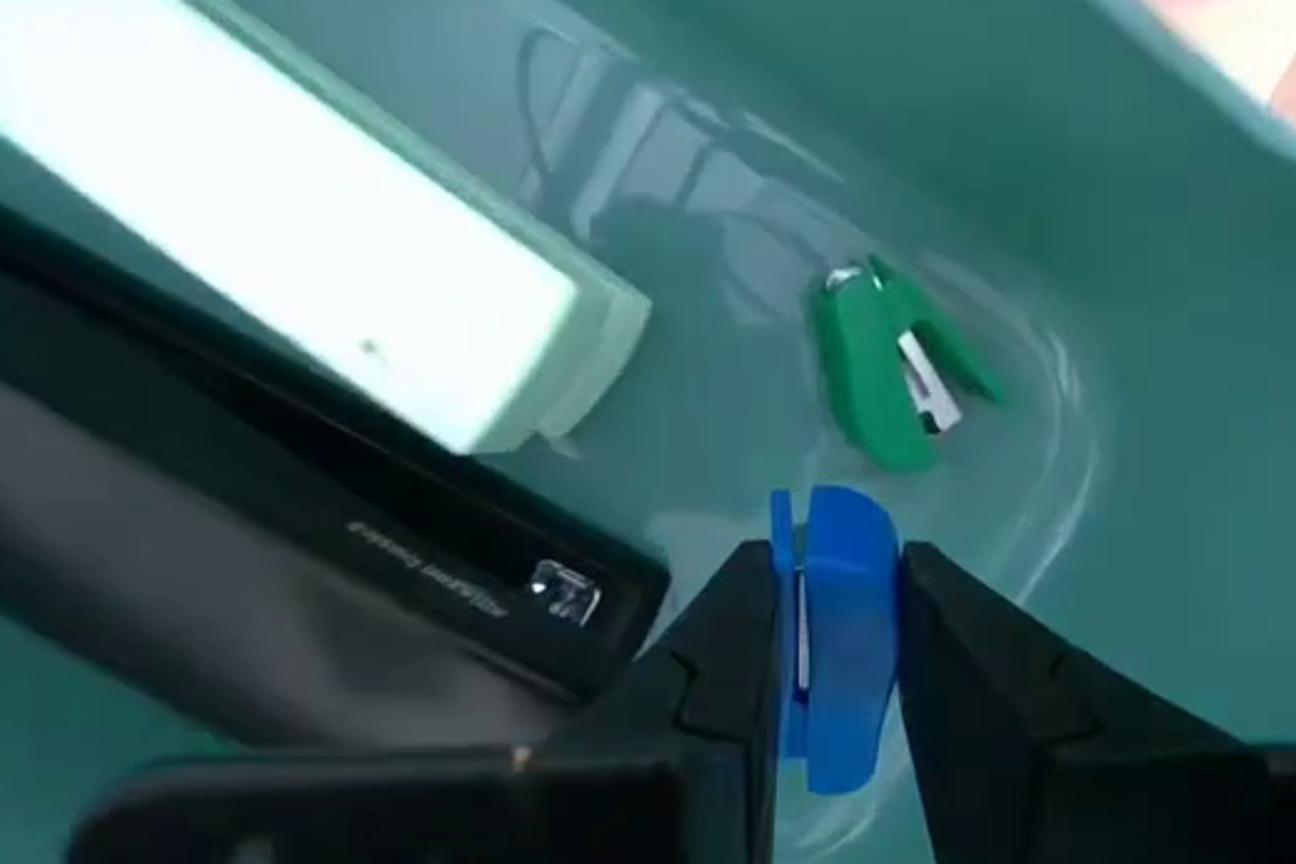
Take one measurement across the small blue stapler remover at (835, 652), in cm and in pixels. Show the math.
Physical span ~ 4.0 cm
Edge pixels: (835, 488), (835, 792)
Span in the image = 792 - 488 = 304 px
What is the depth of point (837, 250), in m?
0.155
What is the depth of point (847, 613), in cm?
9.5
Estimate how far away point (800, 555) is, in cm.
9.9
